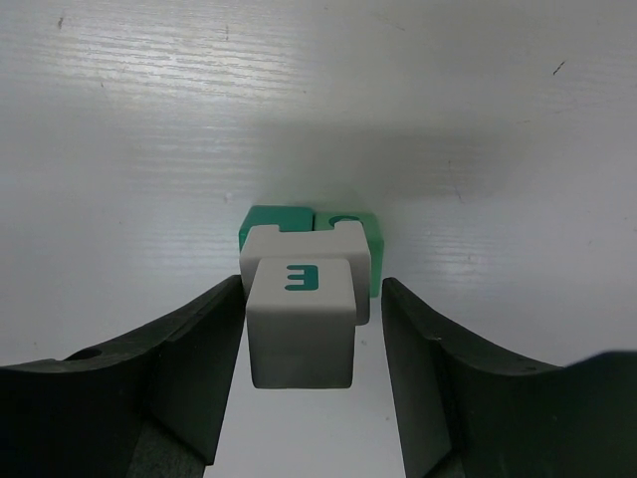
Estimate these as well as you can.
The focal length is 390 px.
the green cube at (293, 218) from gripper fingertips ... 1.5 inches
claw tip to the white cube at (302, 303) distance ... 1.6 inches
